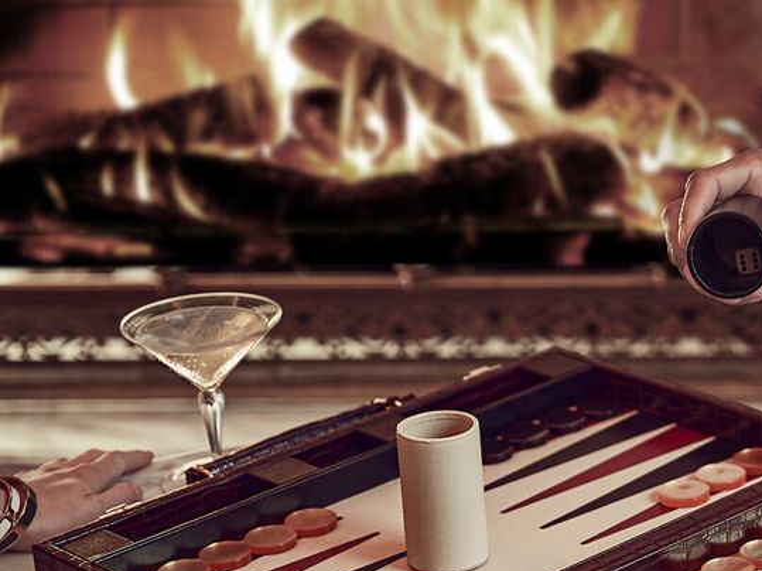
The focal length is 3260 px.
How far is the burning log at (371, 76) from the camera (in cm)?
347.4
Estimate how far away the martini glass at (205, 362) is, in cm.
244.8
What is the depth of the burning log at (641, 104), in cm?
343.9
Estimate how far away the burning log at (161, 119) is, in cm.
354.5
